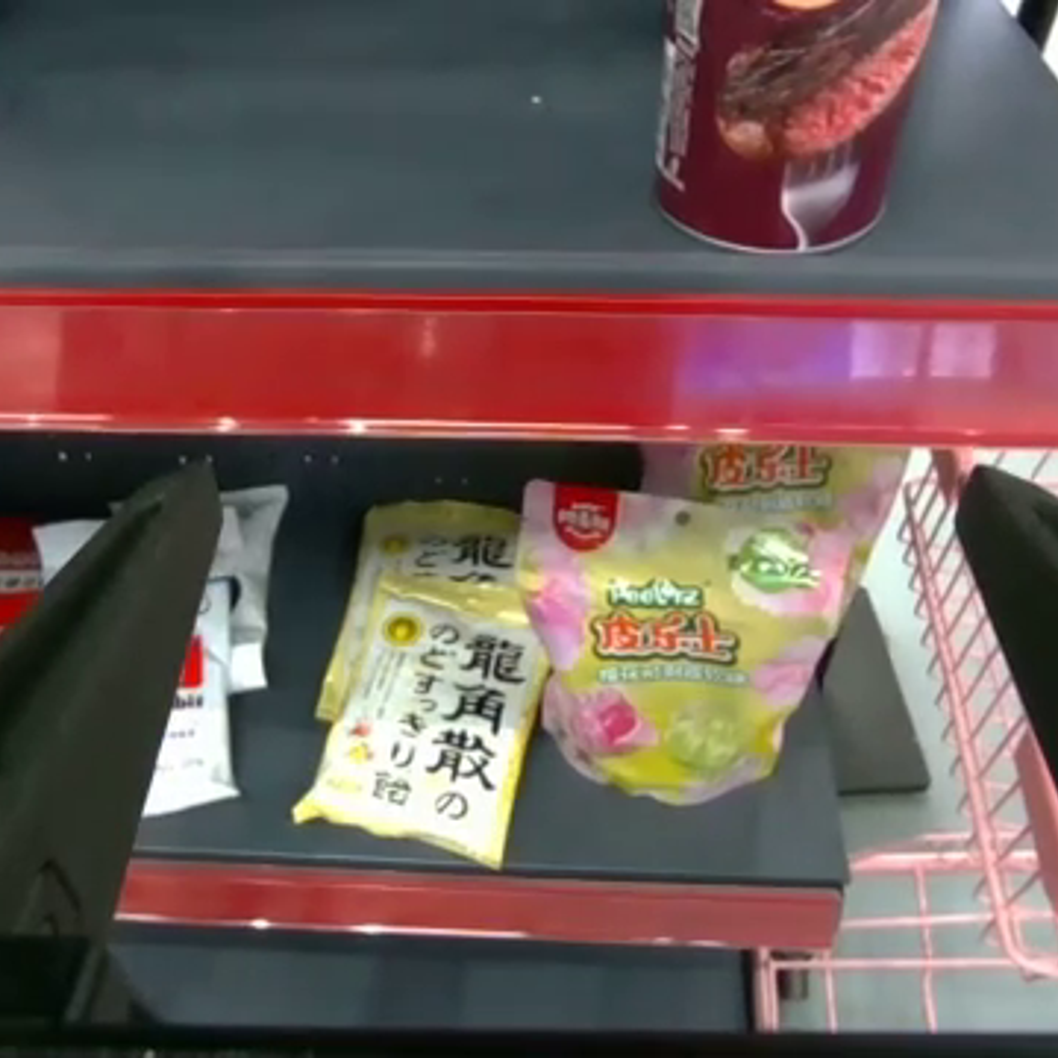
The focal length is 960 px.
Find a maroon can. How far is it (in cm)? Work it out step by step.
Pixel: (792, 72)
Opposite edges: (662, 126), (900, 126)
Size in the image = 900 − 662 = 238 px
Physical size ≈ 5.9 cm
Depth = focal length × physical size ÷ size in the image = 960 × 5.9 ÷ 238 = 23.8 cm
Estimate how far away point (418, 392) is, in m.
0.263
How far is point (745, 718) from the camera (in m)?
0.548
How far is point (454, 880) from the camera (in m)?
0.573
